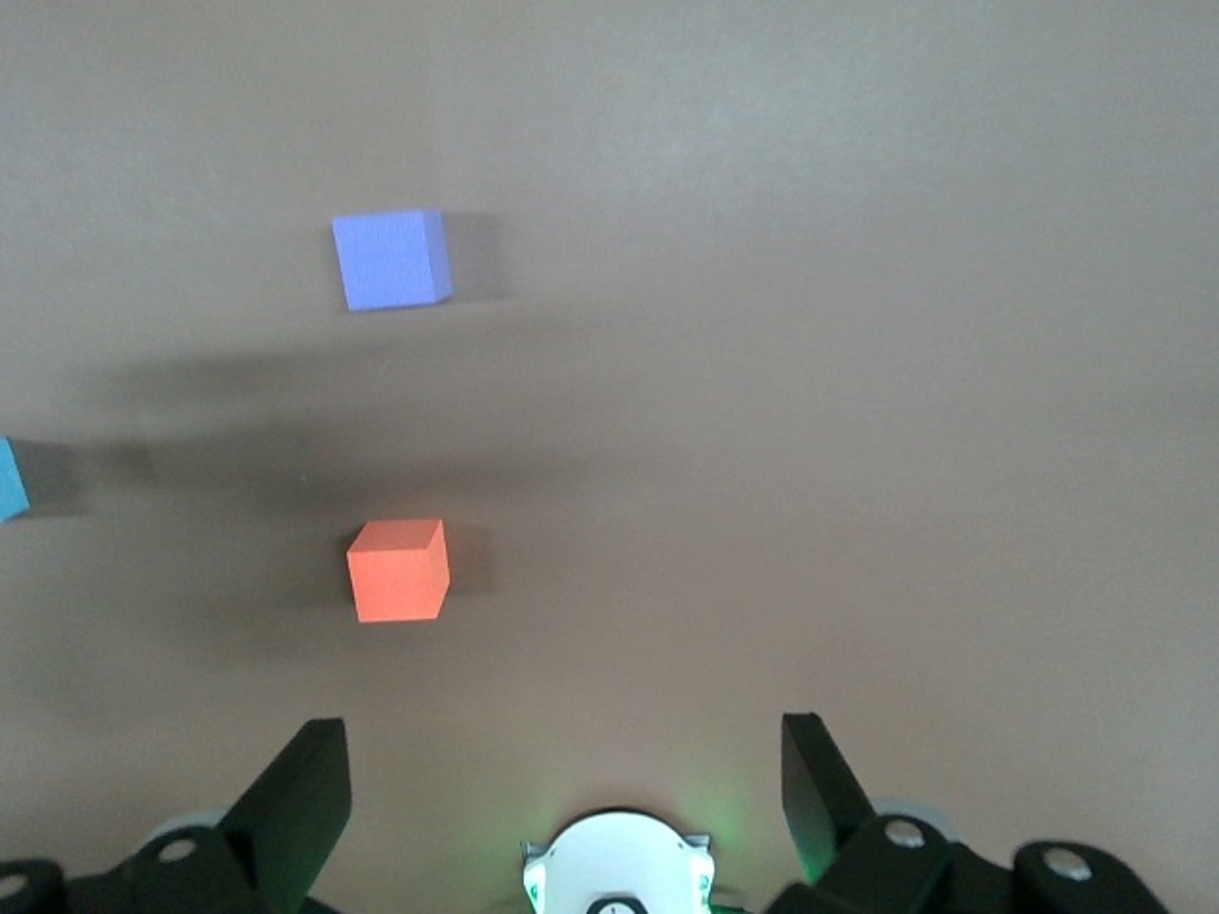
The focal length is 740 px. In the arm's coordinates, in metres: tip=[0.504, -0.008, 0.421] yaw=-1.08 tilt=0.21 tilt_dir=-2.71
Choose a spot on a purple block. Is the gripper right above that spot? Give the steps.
Purple block: at (391, 259)
Going straight down, the gripper lands at: (600, 361)
Error right in the picture ≈ -0.135 m
Error up in the picture ≈ 0.081 m
Picture right, in the arm's axes = (cos(yaw), sin(yaw)) = (cos(-1.08), sin(-1.08)) = (0.471, -0.882)
Picture up, in the arm's axes = (-sin(yaw), cos(yaw)) = (0.882, 0.471)
Move = error right * picture right + error up * picture up = -0.135 * (0.471, -0.882) + 0.081 * (0.882, 0.471) = (0.008, 0.157) m
Goal = tip + move = (0.504, -0.008) + (0.008, 0.157) = (0.512, 0.149) m
Length of the move = sqrt(0.008^2 + 0.157^2) = 0.157 m
Lined up (within 0.02 m)? 0.157 >= 0.02, so no
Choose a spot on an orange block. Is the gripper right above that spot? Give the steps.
Orange block: at (399, 570)
Going straight down, the gripper lands at: (600, 361)
Error right in the picture ≈ -0.154 m
Error up in the picture ≈ -0.147 m
Picture right, in the arm's axes = (cos(yaw), sin(yaw)) = (cos(-1.08), sin(-1.08)) = (0.471, -0.882)
Picture up, in the arm's axes = (-sin(yaw), cos(yaw)) = (0.882, 0.471)
Move = error right * picture right + error up * picture up = -0.154 * (0.471, -0.882) + (-0.147) * (0.882, 0.471) = (-0.202, 0.067) m
Goal = tip + move = (0.504, -0.008) + (-0.202, 0.067) = (0.302, 0.059) m
Length of the move = sqrt((-0.202)^2 + 0.067^2) = 0.213 m
Lined up (within 0.02 m)? 0.213 >= 0.02, so no
